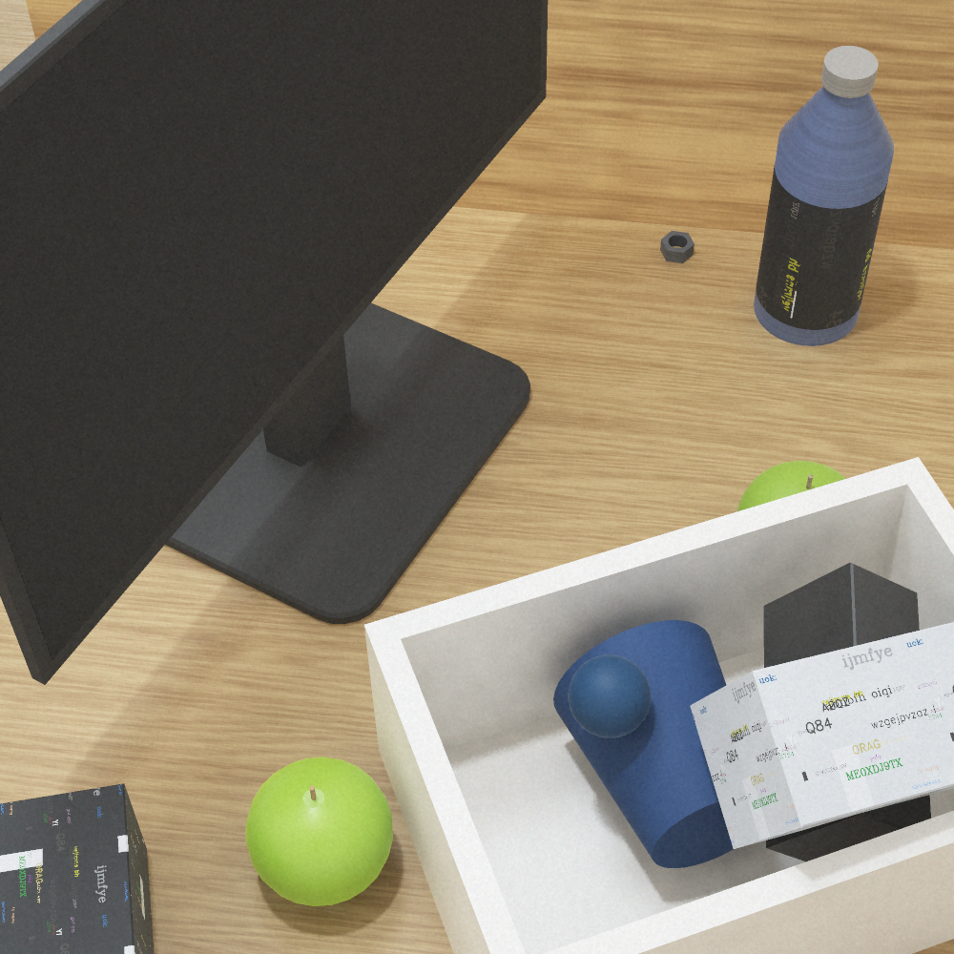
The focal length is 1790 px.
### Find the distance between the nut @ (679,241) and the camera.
119.0 centimetres

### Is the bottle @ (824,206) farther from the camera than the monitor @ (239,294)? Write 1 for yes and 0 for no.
1

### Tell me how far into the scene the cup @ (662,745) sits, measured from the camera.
86.3 centimetres

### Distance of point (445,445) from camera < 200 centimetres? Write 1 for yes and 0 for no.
1

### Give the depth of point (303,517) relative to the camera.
104.3 centimetres

